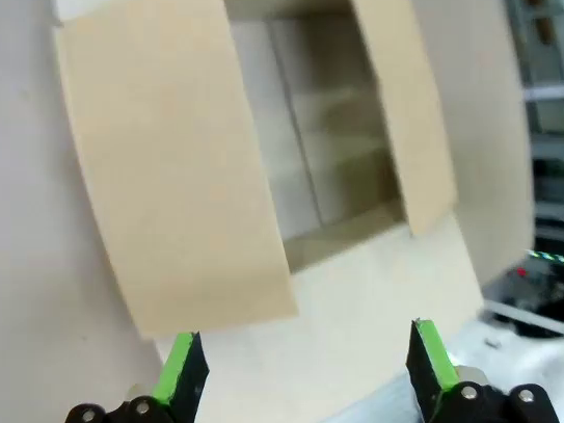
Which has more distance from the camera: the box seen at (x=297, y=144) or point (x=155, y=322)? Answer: the box seen at (x=297, y=144)
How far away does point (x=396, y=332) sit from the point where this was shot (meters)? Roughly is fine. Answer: 0.36 m
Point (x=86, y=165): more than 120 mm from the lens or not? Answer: yes
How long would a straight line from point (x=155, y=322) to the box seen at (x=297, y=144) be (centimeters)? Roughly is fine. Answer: 25 cm
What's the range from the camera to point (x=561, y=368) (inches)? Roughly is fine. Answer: 20 in
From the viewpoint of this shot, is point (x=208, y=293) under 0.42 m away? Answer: yes
